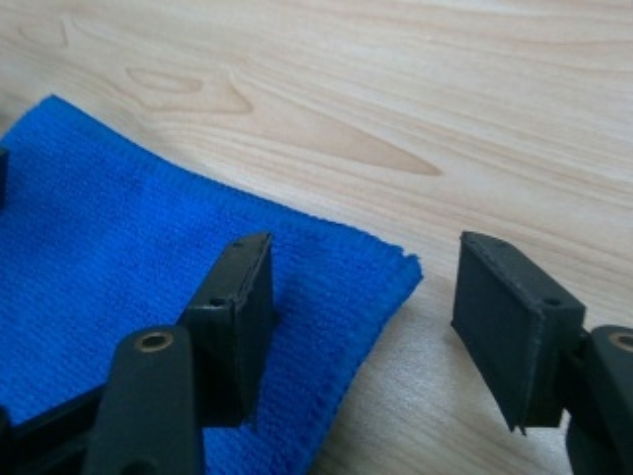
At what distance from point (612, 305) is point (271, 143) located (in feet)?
0.38

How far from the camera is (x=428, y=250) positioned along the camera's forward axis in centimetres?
12.6

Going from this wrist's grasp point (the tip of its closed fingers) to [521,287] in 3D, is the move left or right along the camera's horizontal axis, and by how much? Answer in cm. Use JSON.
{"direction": "right", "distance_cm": 2.2}

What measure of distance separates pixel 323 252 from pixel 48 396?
72mm

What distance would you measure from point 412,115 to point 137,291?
103 mm

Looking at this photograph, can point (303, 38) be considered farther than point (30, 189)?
Yes

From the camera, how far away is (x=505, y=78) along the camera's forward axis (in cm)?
14.8

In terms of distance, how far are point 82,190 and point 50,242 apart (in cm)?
1.7

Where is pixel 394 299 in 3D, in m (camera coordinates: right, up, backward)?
(0.017, -0.013, -0.091)

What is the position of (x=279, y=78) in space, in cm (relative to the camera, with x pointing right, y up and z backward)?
(-1.4, 6.1, -16.4)

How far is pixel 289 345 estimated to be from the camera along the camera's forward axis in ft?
0.30

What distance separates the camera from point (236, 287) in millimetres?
74

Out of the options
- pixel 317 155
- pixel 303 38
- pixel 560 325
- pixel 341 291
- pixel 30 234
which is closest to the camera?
pixel 560 325

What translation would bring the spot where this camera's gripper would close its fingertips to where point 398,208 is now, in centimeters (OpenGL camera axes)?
(1.3, 1.5, -2.1)

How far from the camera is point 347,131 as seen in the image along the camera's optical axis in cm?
14.9

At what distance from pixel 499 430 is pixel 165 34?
0.626ft

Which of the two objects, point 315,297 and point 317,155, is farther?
point 317,155

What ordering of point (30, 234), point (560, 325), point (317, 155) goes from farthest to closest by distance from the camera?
point (317, 155) → point (30, 234) → point (560, 325)

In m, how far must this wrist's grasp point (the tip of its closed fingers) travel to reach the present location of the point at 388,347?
0.03

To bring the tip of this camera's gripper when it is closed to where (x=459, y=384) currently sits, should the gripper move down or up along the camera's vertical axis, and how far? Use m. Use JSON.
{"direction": "down", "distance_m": 0.032}

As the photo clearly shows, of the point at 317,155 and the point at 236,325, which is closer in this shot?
the point at 236,325

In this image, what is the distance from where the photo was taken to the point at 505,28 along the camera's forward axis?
0.16 meters

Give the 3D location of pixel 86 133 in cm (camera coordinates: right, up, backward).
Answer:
(-7.0, 3.2, -13.3)

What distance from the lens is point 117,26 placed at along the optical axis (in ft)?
0.63

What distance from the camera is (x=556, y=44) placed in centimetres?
15.2

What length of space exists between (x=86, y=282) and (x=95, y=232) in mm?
15

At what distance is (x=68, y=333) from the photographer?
0.11m
